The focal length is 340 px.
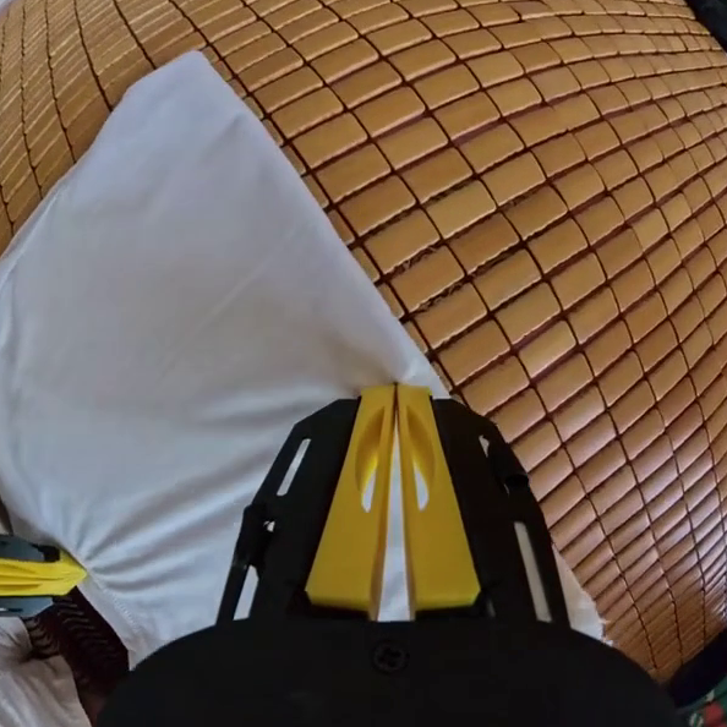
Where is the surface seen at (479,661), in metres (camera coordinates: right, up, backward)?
(0.017, -0.045, -0.038)

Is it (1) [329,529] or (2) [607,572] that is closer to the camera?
(1) [329,529]

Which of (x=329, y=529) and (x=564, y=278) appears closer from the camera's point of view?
(x=329, y=529)

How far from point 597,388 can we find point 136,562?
0.30 m

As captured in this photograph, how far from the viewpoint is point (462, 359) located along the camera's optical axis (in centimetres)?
16.9

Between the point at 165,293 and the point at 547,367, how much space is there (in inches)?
8.01

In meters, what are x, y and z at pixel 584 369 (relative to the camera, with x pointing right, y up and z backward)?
(0.126, -0.001, -0.171)

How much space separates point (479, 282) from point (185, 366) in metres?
0.15

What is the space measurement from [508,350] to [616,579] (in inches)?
7.91

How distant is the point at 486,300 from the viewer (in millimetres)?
167

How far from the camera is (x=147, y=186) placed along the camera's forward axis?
151 millimetres

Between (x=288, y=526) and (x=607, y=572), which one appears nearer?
(x=288, y=526)

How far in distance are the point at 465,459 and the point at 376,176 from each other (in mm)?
145

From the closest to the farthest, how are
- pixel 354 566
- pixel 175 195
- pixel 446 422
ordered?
1. pixel 354 566
2. pixel 446 422
3. pixel 175 195

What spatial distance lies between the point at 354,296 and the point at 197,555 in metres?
0.17

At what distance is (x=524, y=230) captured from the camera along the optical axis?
16.4 cm

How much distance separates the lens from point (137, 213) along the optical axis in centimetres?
15.3

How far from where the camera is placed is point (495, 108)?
15.8 centimetres

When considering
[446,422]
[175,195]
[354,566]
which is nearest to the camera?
[354,566]

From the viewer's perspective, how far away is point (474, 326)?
169 mm

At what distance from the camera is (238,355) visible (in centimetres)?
16.0

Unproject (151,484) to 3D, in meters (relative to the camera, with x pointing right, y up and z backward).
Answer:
(-0.119, -0.064, -0.163)

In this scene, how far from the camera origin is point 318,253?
15.8 centimetres
